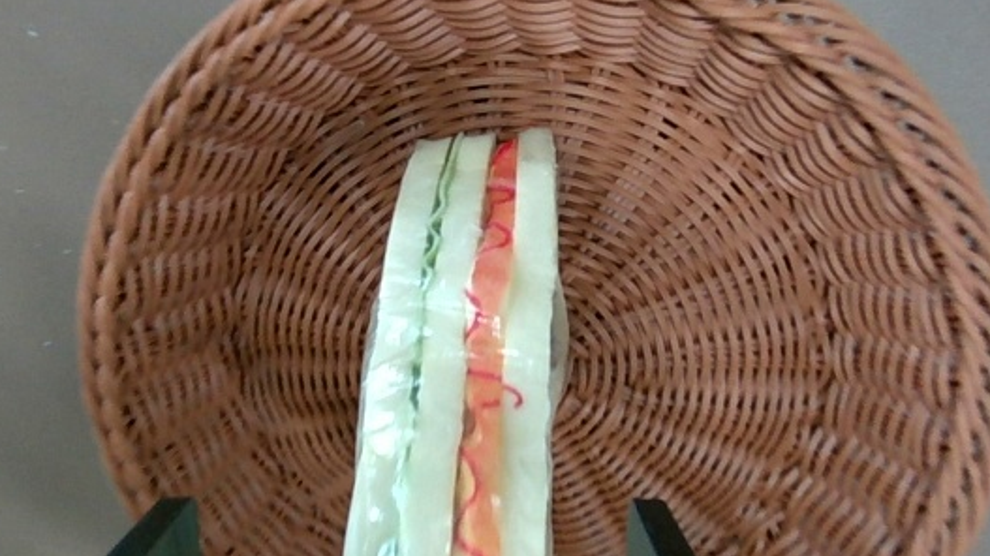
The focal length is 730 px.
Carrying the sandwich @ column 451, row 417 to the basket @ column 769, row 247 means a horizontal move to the right in the frame.
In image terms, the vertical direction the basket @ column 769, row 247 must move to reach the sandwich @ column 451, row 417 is down.
